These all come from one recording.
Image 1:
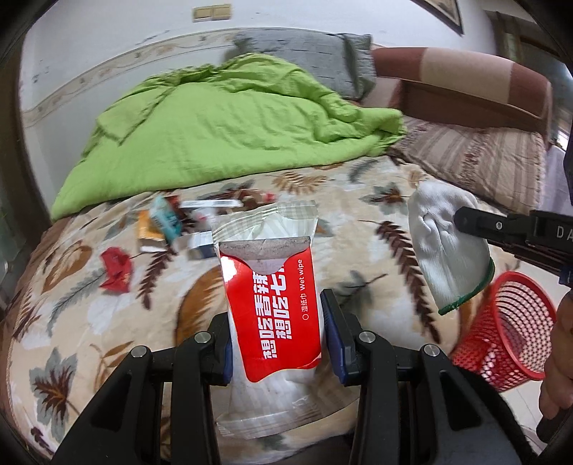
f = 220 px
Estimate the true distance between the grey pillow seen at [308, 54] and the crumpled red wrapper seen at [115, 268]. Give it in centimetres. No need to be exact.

102

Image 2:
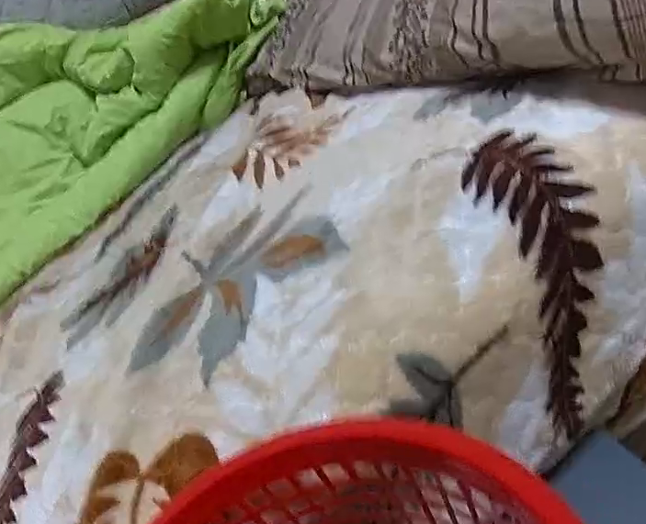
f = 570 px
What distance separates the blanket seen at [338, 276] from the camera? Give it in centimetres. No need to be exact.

31

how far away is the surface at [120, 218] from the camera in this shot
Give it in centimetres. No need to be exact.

64

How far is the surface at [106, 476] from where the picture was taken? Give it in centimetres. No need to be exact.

27

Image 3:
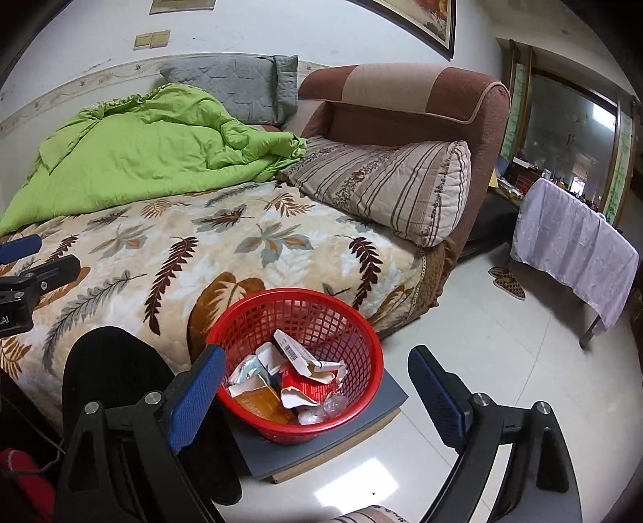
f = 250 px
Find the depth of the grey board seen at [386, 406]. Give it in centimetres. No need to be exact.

40

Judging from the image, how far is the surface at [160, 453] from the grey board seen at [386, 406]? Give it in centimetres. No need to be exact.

44

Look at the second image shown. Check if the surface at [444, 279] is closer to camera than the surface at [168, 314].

yes

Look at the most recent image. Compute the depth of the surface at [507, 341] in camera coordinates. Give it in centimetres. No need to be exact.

91

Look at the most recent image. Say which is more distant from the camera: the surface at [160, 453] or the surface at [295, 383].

surface at [295, 383]

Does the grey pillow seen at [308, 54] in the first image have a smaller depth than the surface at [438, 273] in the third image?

no

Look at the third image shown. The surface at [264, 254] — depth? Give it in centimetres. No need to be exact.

43

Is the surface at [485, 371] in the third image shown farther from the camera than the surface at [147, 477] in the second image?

yes

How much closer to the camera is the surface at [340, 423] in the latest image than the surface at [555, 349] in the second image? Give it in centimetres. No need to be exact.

7

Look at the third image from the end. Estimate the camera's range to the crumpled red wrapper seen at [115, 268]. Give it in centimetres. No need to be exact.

26

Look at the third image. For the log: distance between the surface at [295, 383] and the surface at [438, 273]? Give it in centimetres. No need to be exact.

49

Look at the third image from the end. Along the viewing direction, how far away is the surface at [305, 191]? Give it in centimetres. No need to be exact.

49

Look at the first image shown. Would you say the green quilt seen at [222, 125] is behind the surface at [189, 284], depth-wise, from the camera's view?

yes

